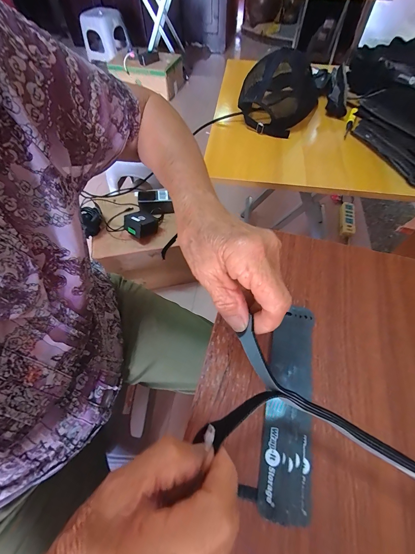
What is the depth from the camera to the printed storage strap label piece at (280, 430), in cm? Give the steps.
Opposite edges: (291, 307), (288, 525)
Physical span across the line of sight: about 22.9 cm
Apparent span = sqrt((291 - 288)^2 + (525 - 307)^2) = 218 px
Focal length: about 240 px
Depth = focal length * physical span / apparent span = 240 * 22.9 / 218 = 25.2 cm
